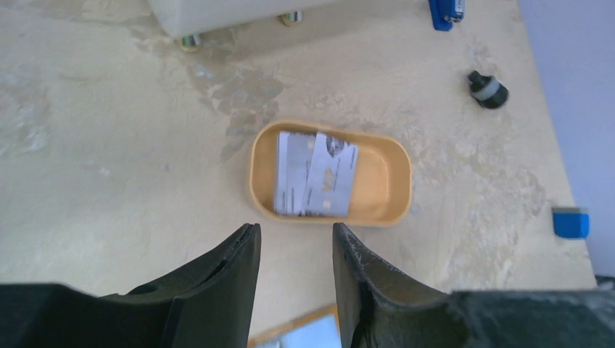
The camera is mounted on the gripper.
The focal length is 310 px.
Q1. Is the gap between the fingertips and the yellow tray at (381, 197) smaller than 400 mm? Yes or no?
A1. Yes

